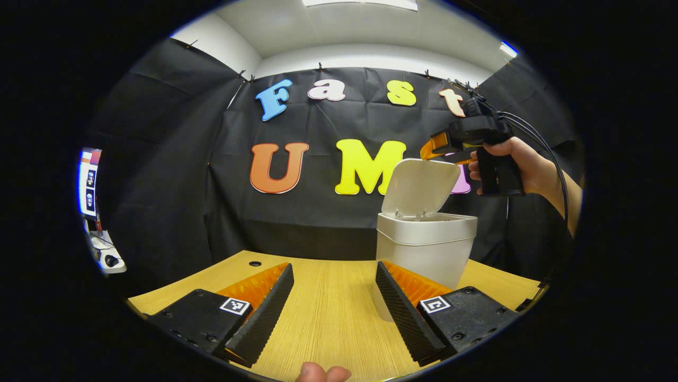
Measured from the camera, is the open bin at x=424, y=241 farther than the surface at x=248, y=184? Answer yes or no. No.
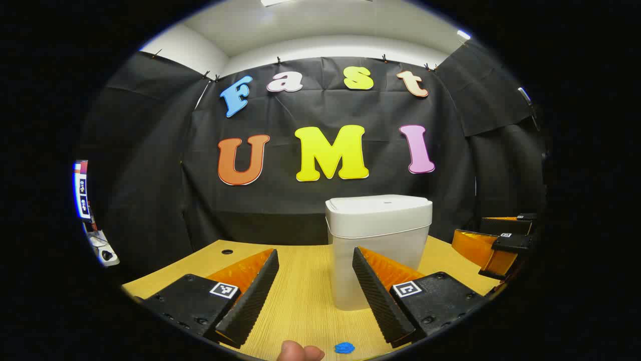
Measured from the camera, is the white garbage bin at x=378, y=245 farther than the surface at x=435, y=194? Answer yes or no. No.
